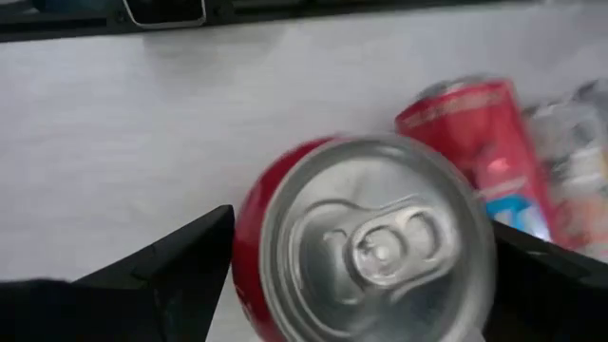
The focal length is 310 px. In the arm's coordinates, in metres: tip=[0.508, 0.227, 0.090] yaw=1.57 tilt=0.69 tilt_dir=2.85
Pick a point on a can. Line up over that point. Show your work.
Can: at (461, 118)
Spot straight below the gripper: (332, 223)
Gap right in the image ≈ 0.074 m
Gap up in the image ≈ 0.056 m
Image right, in the arm's axes = (cos(yaw), sin(yaw)) = (cos(1.57), sin(1.57)) = (0.001, 1.000)
Image up, in the arm's axes = (-sin(yaw), cos(yaw)) = (-1.000, 0.001)
Move = gap right * image right + gap up * image up = 0.074 * (0.001, 1.000) + 0.056 * (-1.000, 0.001) = (-0.056, 0.074) m
Target = tip + move = (0.508, 0.227) + (-0.056, 0.074) = (0.452, 0.301) m
Length of the move = sqrt((-0.056)^2 + 0.074^2) = 0.093 m
Lined up before the move (within 0.02 m)? 0.093 >= 0.02, so no
